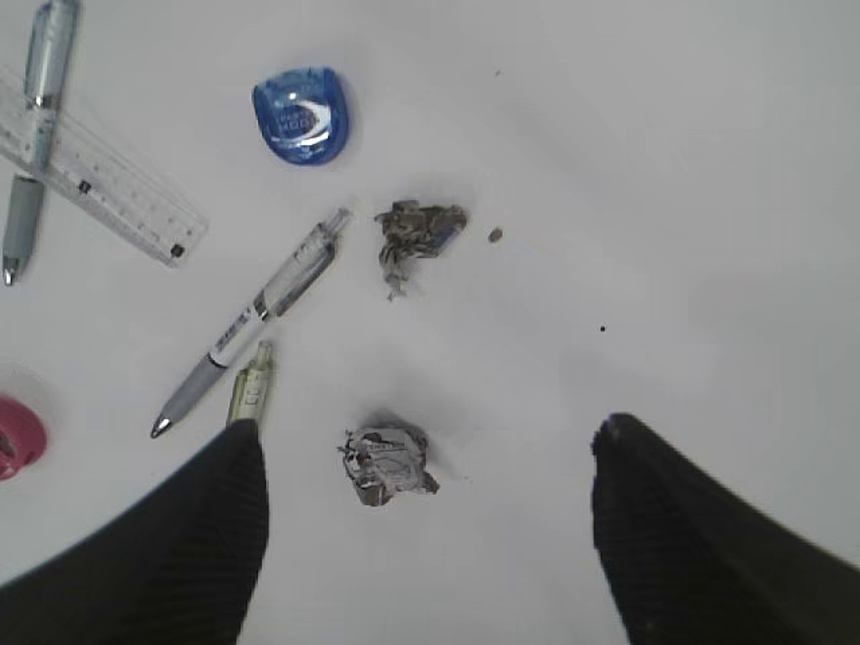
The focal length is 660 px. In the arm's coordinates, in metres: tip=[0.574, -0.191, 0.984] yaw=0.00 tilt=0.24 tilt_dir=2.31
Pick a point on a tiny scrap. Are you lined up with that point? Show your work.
Tiny scrap: pixel (417, 231)
Spot straight below the gripper: (485, 253)
Gap right in the picture: about -0.028 m
Gap up in the picture: about 0.012 m
Picture right, in the arm's axes = (cos(yaw), sin(yaw)) = (cos(0.00), sin(0.00)) = (1.000, 0.000)
Picture up, in the arm's axes = (-sin(yaw), cos(yaw)) = (0.000, 1.000)
Move = gap right * picture right + gap up * picture up = -0.028 * (1.000, 0.000) + 0.012 * (0.000, 1.000) = (-0.028, 0.012) m
Goal = tip + move = (0.574, -0.191) + (-0.028, 0.012) = (0.546, -0.179) m
Distance to move = sqrt((-0.028)^2 + 0.012^2) = 0.030 m
Lined up (within 0.02 m)? 0.030 >= 0.02, so no
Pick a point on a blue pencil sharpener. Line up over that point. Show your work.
Blue pencil sharpener: pixel (300, 104)
Spot straight below the gripper: (485, 253)
Gap right in the picture: about -0.077 m
Gap up in the picture: about 0.064 m
Picture right, in the arm's axes = (cos(yaw), sin(yaw)) = (cos(0.00), sin(0.00)) = (1.000, 0.000)
Picture up, in the arm's axes = (-sin(yaw), cos(yaw)) = (0.000, 1.000)
Move = gap right * picture right + gap up * picture up = -0.077 * (1.000, 0.000) + 0.064 * (0.000, 1.000) = (-0.077, 0.064) m
Goal = tip + move = (0.574, -0.191) + (-0.077, 0.064) = (0.497, -0.127) m
Distance to move = sqrt((-0.077)^2 + 0.064^2) = 0.100 m
Lined up before moving (within 0.02 m)? 0.100 >= 0.02, so no
